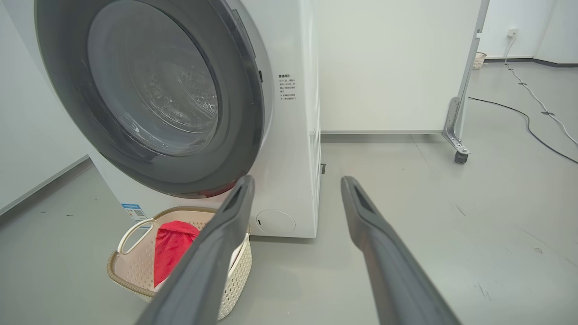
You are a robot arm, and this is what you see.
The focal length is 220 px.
Q: From this vantage point, how far off is the spot at (192, 177) (centimeters)? Leave out the unit.
A: 47.8
Q: What is the distance between the camera and the spot at (471, 225) (centimeters)? Leave out the unit.
A: 61.7
Q: Which is farther away in this picture, the spot at (324, 140) or the spot at (273, 113)?
A: spot at (324, 140)
